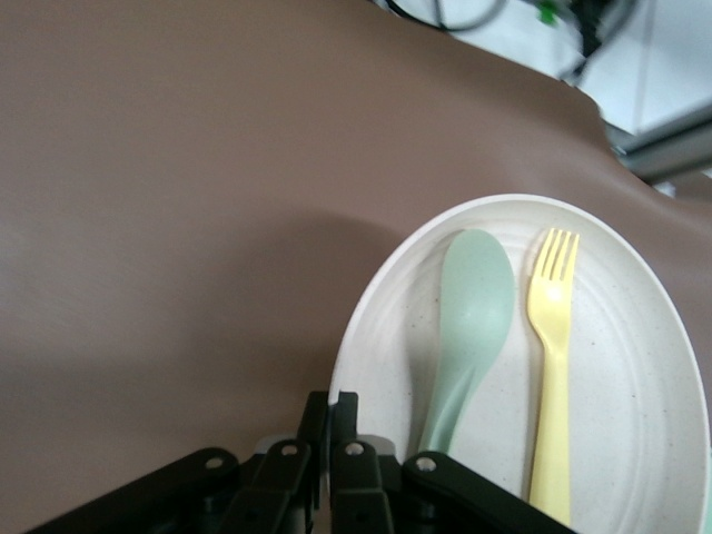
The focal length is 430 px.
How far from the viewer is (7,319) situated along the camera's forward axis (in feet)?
0.73

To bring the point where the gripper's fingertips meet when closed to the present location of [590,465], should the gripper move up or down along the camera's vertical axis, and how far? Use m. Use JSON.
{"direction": "down", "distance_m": 0.032}

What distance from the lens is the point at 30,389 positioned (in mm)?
223

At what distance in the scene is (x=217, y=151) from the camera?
0.27 m

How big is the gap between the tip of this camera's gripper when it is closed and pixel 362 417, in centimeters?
1.5

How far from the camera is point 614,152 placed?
1.199ft

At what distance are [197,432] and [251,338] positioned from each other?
0.199ft

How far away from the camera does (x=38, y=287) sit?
229mm

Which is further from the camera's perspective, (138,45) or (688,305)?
(688,305)

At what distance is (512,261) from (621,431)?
3.99 inches

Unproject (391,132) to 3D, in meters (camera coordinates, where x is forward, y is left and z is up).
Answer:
(0.308, -0.023, 0.099)

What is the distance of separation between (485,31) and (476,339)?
298mm

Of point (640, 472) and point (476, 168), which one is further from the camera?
point (476, 168)

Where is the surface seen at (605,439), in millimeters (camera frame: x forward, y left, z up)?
(211, -121, -83)

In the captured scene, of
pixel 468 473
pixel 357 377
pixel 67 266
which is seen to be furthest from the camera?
pixel 67 266

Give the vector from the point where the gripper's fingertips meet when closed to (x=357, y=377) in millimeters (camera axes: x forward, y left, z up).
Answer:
(11, -10, 19)

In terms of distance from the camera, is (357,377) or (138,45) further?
(138,45)

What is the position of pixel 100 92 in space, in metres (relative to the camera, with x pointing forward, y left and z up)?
(0.250, 0.151, 0.105)

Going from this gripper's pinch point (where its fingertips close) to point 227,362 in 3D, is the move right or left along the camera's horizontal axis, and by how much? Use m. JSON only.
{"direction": "left", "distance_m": 0.068}

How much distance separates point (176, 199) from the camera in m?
0.26

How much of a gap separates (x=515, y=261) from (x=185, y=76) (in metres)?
0.23

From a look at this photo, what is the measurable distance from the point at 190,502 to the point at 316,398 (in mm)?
60

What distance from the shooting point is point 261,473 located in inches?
4.21

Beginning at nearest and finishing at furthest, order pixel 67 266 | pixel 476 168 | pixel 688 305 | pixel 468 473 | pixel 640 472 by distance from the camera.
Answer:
pixel 468 473 < pixel 640 472 < pixel 67 266 < pixel 476 168 < pixel 688 305

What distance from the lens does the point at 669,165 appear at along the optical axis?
343 millimetres

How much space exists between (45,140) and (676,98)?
547 mm

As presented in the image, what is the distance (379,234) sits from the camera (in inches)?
11.66
